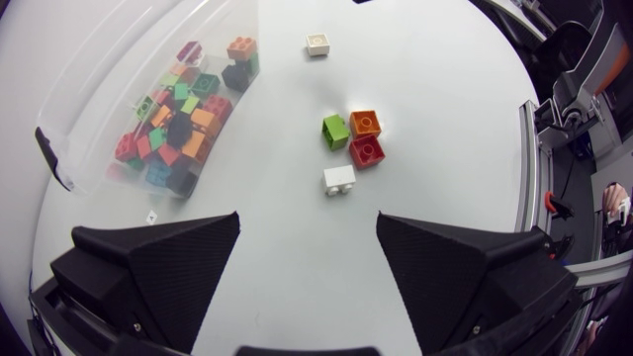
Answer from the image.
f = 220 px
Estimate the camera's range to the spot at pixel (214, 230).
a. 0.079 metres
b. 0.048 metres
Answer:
a
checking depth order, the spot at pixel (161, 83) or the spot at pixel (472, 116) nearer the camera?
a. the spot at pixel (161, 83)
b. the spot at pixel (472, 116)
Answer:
a
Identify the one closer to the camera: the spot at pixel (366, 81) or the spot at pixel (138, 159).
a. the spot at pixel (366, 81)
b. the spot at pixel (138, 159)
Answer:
b
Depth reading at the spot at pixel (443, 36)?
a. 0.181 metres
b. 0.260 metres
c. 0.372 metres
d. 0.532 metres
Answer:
c
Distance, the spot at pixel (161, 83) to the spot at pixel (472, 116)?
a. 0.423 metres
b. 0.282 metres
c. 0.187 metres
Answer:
a
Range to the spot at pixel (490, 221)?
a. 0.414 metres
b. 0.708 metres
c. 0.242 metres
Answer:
c
